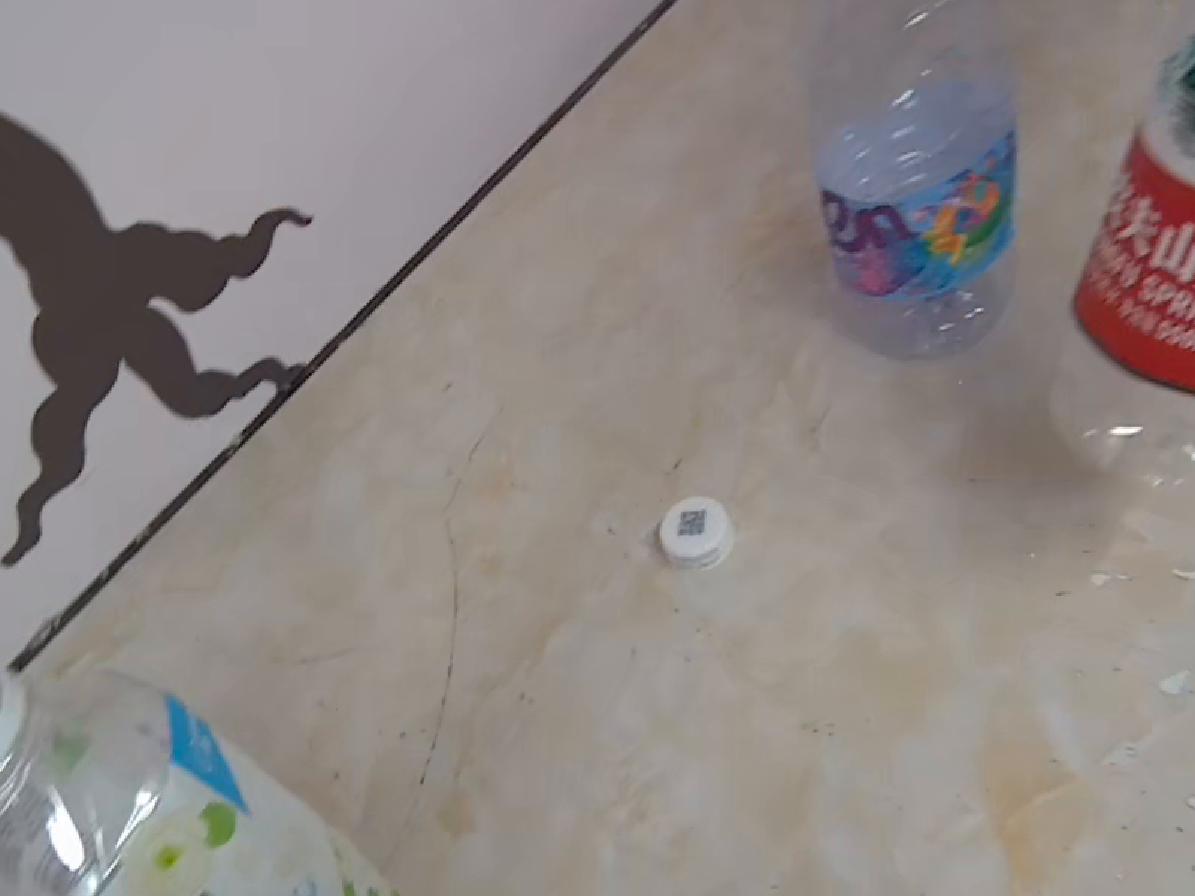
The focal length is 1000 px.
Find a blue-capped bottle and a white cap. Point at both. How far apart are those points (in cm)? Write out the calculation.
Blue-capped bottle: at (916, 136), depth ~ 36.5 cm
White cap: at (698, 527), depth ~ 41.6 cm
Offset in the image plane ~ 15.1 cm
Depth offset = 41.6 - 36.5 = 5.1 cm
Distance = sqrt(offset in the image plane**2 + depth offset**2) = sqrt(15.1**2 + 5.1**2) = 15.9 cm
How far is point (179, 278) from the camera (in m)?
0.570
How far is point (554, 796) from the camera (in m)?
0.377
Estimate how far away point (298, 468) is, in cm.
54.2
